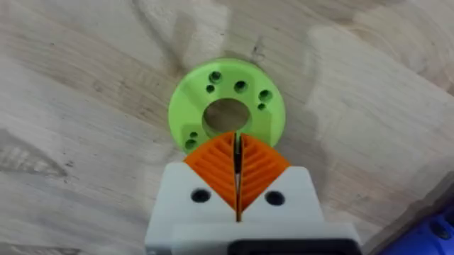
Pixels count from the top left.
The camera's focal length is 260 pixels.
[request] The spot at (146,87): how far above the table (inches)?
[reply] 0.0in.
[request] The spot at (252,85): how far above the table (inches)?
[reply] 0.7in.
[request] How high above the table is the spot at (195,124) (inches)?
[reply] 0.8in.
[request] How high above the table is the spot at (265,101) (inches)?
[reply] 0.7in.
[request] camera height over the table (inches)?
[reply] 7.8in.
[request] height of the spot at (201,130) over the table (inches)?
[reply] 0.8in.
